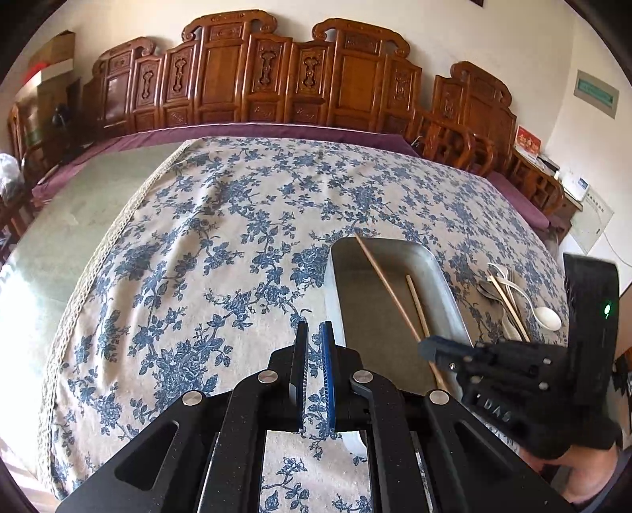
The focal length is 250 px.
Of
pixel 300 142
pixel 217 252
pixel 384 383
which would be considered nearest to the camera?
pixel 384 383

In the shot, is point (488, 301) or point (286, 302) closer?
point (286, 302)

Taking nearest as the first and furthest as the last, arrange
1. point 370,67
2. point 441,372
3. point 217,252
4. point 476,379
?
point 476,379 < point 441,372 < point 217,252 < point 370,67

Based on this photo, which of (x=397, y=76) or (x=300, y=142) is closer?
(x=300, y=142)

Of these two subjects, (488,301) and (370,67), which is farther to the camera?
(370,67)

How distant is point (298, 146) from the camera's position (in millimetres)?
568

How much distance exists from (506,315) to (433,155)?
89.4 centimetres

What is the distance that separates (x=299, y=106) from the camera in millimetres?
1076

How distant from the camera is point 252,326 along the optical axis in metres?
0.23

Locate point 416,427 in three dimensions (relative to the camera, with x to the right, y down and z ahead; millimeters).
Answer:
(32, 54, 59)

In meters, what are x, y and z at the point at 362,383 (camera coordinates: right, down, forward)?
(0.016, 0.043, 0.073)

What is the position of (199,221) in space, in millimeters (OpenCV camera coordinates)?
(-163, -51, 315)

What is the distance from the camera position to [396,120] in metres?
1.13

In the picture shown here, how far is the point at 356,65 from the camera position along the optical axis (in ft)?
3.16

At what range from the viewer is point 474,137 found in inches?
26.97

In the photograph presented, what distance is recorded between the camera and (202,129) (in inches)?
38.30

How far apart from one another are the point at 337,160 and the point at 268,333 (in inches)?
17.01

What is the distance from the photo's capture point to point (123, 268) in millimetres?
243

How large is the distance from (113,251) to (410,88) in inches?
56.51

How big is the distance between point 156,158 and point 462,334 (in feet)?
2.23

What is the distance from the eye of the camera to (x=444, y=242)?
1.209ft

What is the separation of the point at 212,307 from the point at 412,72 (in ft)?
4.72

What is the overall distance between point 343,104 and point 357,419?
1322 millimetres
